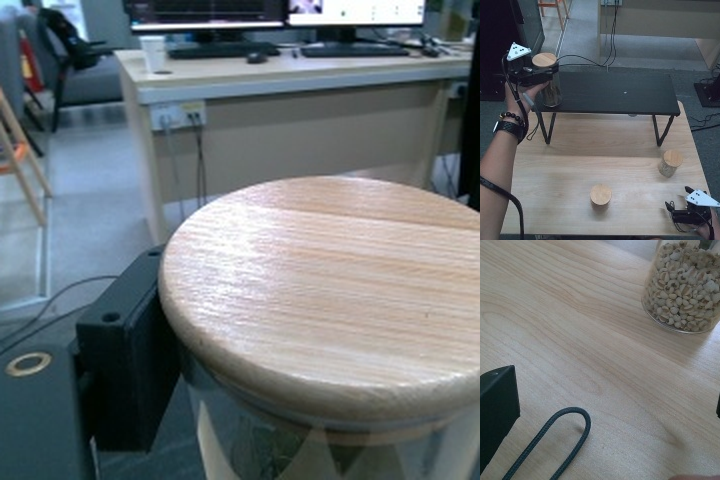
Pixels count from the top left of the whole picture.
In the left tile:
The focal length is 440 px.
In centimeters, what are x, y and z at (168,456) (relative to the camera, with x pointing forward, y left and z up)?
(23.1, 3.6, -11.2)

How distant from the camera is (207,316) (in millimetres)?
67

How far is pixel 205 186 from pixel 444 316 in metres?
1.47

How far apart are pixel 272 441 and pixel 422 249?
0.142ft

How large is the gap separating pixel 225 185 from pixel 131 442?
147.8 cm

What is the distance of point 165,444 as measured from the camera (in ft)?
0.78

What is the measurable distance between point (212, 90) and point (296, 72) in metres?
0.28

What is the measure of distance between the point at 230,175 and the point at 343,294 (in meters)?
1.47

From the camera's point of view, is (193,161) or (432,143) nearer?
(193,161)

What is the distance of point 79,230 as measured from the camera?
2057 millimetres

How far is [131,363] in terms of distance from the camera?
72 millimetres

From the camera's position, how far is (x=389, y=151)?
5.426ft

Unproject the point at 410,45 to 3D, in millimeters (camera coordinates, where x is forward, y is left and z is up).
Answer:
(1664, -685, 784)

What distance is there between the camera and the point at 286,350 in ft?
0.20

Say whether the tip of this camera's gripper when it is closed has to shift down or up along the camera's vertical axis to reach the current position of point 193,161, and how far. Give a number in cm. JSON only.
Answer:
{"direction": "up", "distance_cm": 26.4}

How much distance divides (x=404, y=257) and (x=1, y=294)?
1843 mm

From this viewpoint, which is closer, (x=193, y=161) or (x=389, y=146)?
(x=193, y=161)

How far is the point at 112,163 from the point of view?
274.5 centimetres

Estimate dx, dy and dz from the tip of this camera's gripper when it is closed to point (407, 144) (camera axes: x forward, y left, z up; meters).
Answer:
(1.553, -0.641, 0.388)

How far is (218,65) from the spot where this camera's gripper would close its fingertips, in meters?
1.49

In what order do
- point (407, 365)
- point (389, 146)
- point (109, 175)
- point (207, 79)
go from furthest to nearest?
point (109, 175) > point (389, 146) > point (207, 79) > point (407, 365)

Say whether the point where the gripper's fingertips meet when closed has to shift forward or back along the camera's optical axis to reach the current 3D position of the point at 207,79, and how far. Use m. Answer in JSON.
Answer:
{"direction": "forward", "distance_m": 1.216}

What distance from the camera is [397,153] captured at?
1.67 metres

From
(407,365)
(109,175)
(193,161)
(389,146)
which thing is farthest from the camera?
(109,175)

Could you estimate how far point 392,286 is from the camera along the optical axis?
0.07 metres

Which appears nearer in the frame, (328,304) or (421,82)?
(328,304)

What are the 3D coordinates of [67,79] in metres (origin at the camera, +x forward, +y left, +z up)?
(3.136, 1.164, 1.099)
